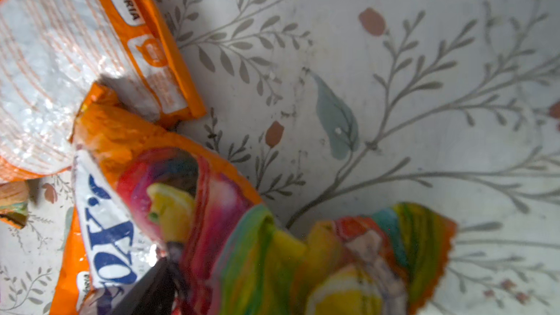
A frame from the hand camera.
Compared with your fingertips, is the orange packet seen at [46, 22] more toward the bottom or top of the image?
top

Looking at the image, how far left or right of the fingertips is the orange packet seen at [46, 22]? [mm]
76 millimeters left

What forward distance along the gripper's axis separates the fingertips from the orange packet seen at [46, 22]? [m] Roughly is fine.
0.03 meters

